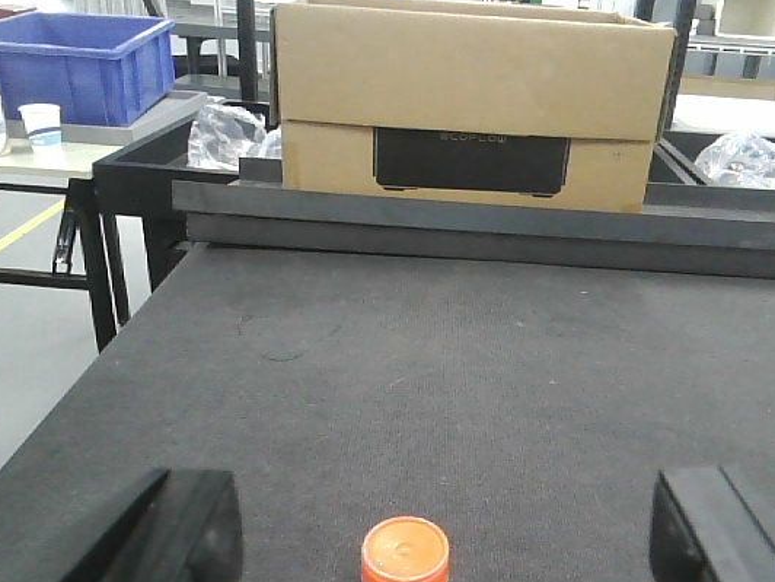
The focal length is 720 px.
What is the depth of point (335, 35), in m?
0.806
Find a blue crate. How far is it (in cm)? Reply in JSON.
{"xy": [104, 67], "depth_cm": 132.7}
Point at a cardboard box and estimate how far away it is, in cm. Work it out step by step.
Position in the image: (493, 104)
Edges: (279, 87), (659, 115)
Span in the image = √((659 - 279)² + (115 - 87)²) = 381 px
Real span ≈ 44.8 cm
Depth = focal length × real span / span in the image = 720 × 44.8 / 381 = 84.7 cm
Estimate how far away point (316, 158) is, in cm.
86.6
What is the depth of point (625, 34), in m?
0.822
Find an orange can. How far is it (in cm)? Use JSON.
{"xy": [405, 550], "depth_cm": 37.0}
